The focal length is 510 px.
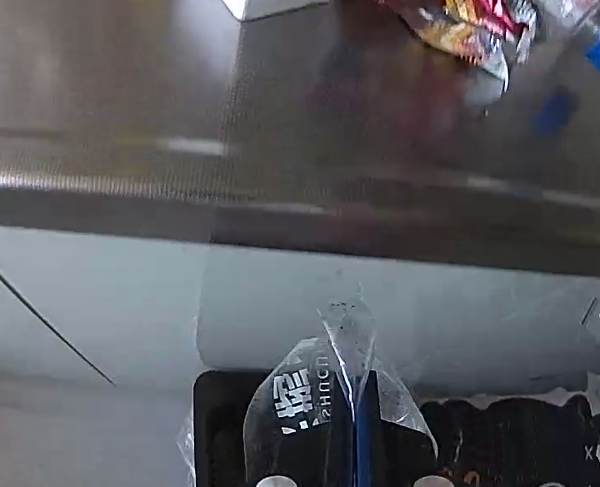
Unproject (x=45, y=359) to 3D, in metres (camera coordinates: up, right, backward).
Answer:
(-0.152, -0.349, -0.623)

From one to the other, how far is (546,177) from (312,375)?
13.8 centimetres

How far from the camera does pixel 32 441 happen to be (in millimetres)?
792

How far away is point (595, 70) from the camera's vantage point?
23.7cm

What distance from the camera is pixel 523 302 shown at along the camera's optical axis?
344mm

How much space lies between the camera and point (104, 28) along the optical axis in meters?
0.181

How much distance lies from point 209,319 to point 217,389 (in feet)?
0.723

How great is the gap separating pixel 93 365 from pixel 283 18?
1.866ft

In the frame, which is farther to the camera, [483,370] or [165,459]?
[165,459]

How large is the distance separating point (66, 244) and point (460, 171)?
0.204m

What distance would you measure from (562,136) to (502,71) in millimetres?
40

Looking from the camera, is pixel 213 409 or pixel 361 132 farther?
pixel 213 409

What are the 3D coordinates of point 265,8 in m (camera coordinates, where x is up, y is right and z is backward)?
(0.095, -0.016, -0.193)

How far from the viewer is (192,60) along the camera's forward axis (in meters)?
0.182

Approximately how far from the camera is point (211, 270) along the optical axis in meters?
0.292

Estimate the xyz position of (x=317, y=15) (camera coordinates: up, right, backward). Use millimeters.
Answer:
(98, 6, -205)

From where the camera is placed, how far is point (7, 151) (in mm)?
153

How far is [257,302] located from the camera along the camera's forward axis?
0.345 metres

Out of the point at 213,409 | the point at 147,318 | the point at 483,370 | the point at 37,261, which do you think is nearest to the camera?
the point at 37,261

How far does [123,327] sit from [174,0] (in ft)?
1.004

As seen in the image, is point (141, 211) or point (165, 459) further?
point (165, 459)

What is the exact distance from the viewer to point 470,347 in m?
0.492

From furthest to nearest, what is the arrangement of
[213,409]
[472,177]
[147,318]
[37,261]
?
[213,409] → [147,318] → [37,261] → [472,177]
